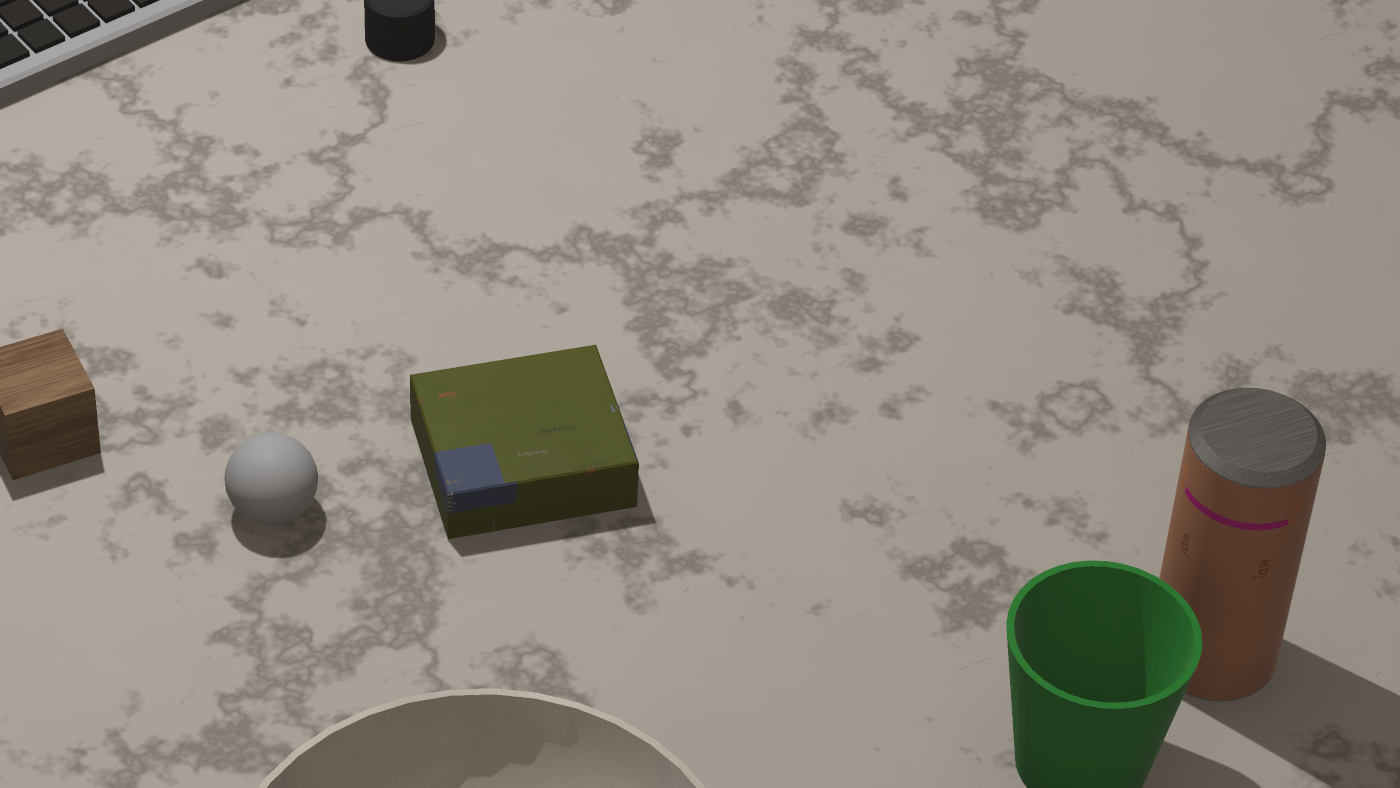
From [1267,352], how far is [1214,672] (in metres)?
0.212

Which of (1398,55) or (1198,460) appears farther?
(1398,55)

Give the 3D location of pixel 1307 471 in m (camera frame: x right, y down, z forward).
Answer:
(0.231, 0.030, 1.460)

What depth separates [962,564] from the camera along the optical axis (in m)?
1.596

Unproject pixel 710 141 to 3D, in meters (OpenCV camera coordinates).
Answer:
(0.005, -0.117, 1.776)

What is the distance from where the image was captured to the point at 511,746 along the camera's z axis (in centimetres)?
146.4

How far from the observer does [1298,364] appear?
1689 millimetres

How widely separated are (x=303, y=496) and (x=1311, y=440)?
1.353ft

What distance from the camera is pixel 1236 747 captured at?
1.533m

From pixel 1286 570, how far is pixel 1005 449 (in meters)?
0.182

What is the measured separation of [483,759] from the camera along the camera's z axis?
4.809ft

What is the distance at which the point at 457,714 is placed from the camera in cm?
145.9

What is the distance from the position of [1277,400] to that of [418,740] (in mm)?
355

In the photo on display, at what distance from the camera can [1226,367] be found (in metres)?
1.685

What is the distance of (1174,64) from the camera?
1829 millimetres

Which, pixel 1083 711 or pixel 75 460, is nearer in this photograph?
pixel 1083 711
